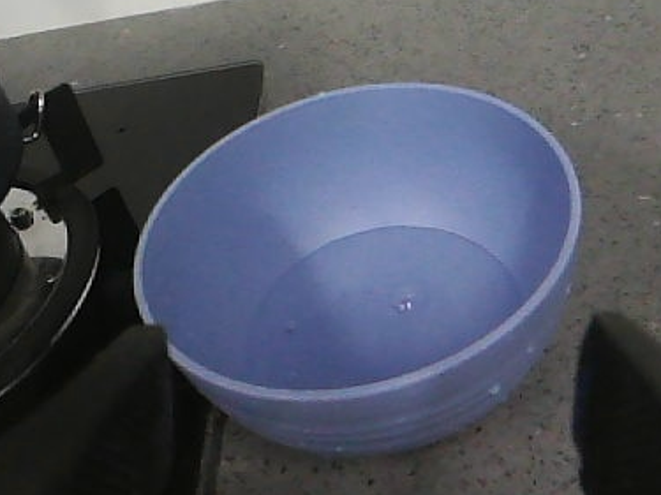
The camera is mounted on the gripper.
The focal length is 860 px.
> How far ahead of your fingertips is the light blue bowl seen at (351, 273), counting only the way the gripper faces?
8.4 inches.
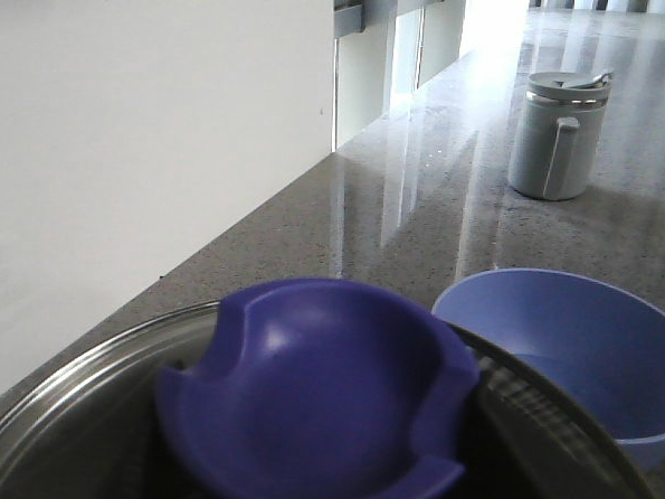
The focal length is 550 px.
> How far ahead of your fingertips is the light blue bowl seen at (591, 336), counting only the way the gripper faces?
8.8 inches.
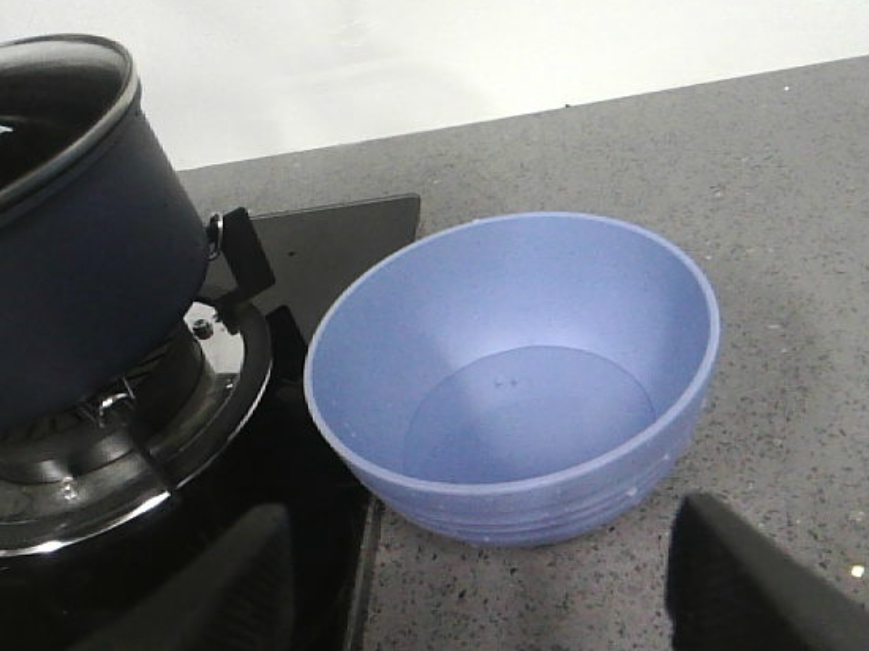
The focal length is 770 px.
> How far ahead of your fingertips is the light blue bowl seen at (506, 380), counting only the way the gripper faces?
8.6 inches.
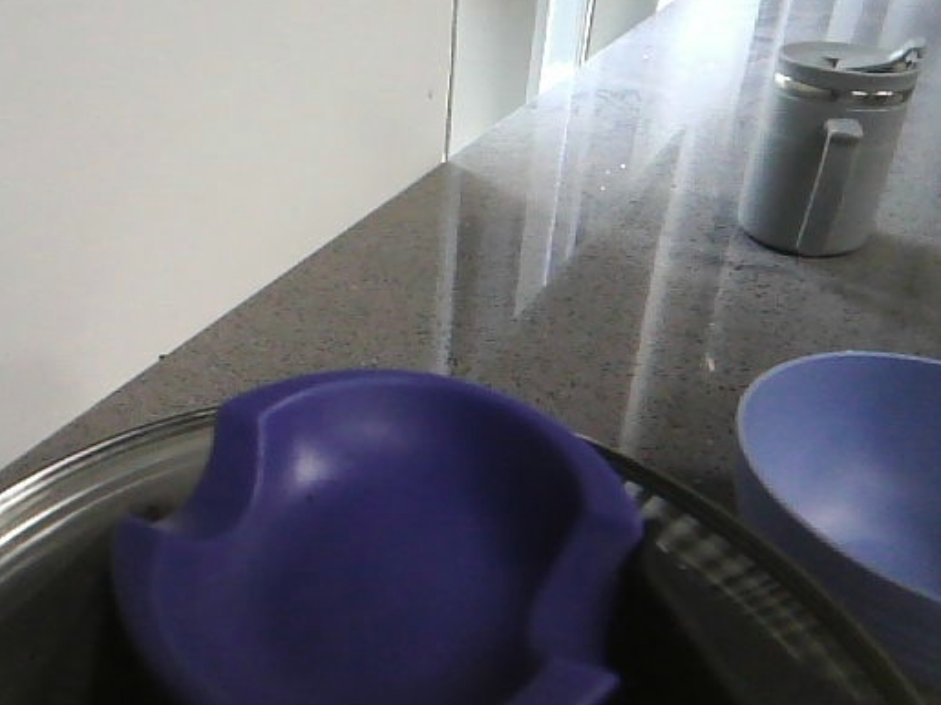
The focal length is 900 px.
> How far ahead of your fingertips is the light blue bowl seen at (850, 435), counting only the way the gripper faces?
9.3 inches.
